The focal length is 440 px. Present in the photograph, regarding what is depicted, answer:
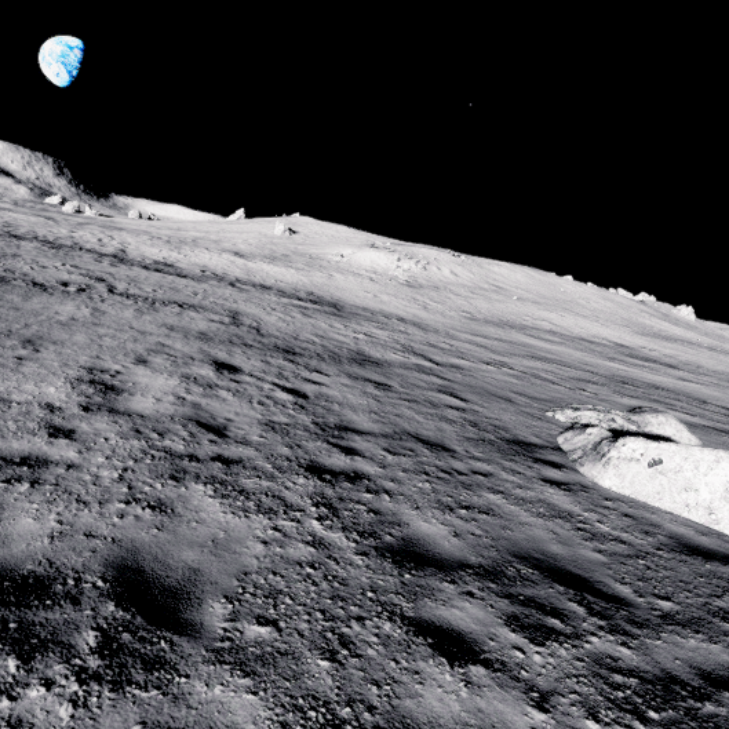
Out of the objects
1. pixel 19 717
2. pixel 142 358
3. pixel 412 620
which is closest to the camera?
pixel 19 717

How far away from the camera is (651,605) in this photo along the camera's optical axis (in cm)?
451

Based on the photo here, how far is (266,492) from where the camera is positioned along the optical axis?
576 cm

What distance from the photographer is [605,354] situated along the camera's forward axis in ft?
109

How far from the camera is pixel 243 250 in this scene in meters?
54.4

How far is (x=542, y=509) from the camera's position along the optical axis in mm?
6515

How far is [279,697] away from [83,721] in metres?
1.08

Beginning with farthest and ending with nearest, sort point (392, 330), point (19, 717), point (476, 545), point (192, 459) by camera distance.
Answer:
point (392, 330), point (192, 459), point (476, 545), point (19, 717)

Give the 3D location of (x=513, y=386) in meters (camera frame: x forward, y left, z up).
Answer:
(15.77, -5.43, -0.76)

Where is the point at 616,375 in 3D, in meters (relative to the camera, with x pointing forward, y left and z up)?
(24.03, -14.24, -0.57)

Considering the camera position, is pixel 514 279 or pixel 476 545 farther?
pixel 514 279

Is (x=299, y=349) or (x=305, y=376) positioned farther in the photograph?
(x=299, y=349)

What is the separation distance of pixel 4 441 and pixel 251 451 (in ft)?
9.95

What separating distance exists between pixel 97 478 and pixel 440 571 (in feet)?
13.4

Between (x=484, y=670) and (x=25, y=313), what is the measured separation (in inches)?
571

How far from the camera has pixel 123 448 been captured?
6362 mm

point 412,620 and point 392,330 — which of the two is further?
point 392,330

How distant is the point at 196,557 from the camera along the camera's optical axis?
4.35 m

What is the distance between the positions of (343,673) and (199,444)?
4426 millimetres

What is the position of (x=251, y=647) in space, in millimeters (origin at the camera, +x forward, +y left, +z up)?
(3377, 803, -2027)

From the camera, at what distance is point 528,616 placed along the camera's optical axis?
4098 mm

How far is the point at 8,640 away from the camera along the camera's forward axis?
3208mm

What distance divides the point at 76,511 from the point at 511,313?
44002mm
